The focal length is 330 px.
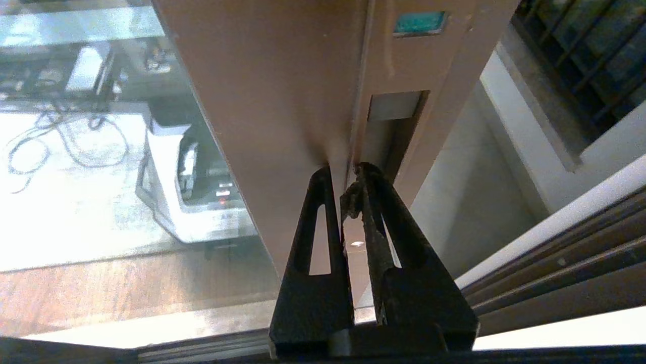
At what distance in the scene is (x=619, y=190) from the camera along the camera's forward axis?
404 millimetres

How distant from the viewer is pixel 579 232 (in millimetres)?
456

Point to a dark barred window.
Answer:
(580, 56)

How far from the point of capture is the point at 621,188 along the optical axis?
40.1 cm

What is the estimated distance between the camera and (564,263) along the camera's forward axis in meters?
0.494

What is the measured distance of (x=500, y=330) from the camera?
68.8cm
